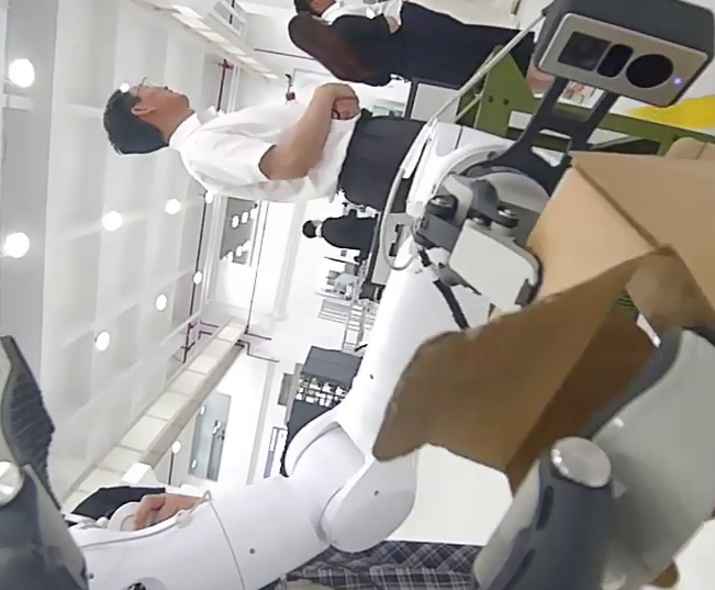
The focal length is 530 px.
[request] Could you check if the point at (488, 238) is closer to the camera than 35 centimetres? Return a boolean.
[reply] true
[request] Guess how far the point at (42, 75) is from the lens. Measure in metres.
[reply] 4.496 metres
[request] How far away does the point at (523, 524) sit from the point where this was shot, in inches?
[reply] 3.0 inches
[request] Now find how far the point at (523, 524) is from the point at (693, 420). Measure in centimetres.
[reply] 3.2 centimetres
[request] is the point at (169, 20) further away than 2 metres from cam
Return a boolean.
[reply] true
